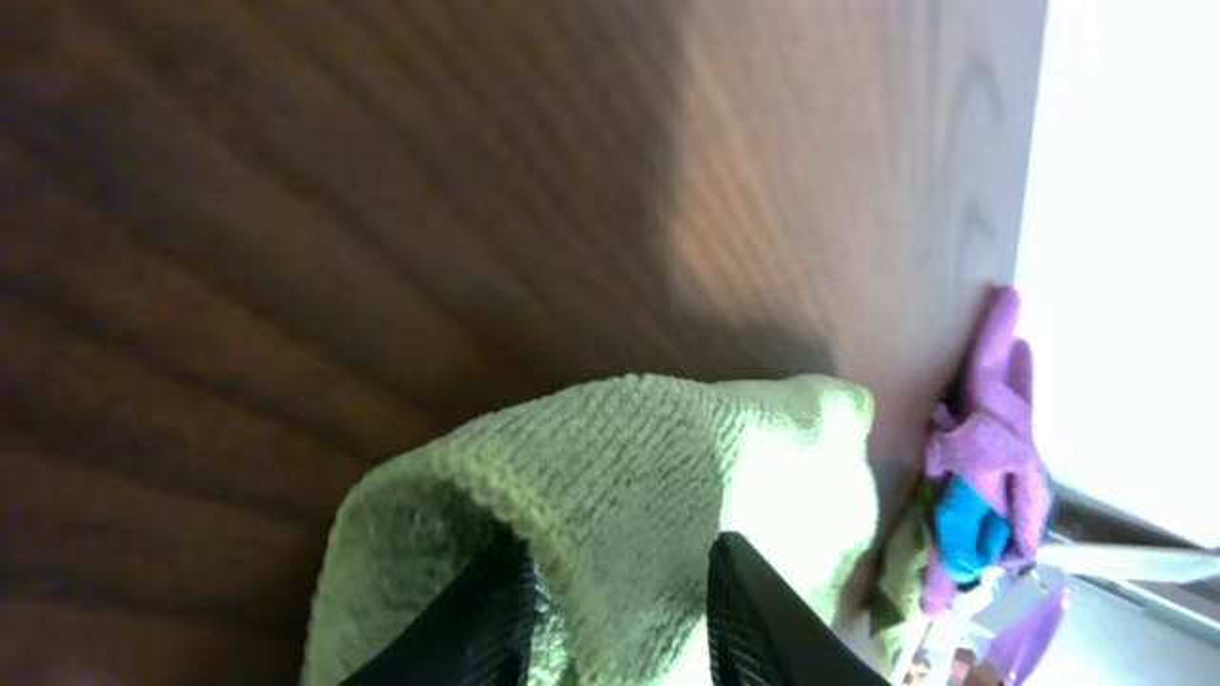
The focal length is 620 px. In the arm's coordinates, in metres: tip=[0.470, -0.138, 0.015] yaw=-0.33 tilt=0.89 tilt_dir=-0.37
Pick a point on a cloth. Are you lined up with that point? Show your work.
Cloth: pixel (633, 465)
Where the gripper would land if it went straight down: (608, 562)
Offset right in the image ≈ 0.007 m
Offset up in the image ≈ 0.015 m
Image right, in the arm's axes = (cos(yaw), sin(yaw)) = (cos(-0.33), sin(-0.33)) = (0.946, -0.324)
Image up, in the arm's axes = (-sin(yaw), cos(yaw)) = (0.324, 0.946)
Move = offset right × image right + offset up × image up = 0.007 × (0.946, -0.324) + 0.015 × (0.324, 0.946) = (0.011, 0.012) m
New position = tip + move = (0.470, -0.138) + (0.011, 0.012) = (0.481, -0.126) m
Length of the move = √(0.011² + 0.012²) = 0.016 m
Lined up (within 0.02 m)? 0.016 < 0.02, so yes
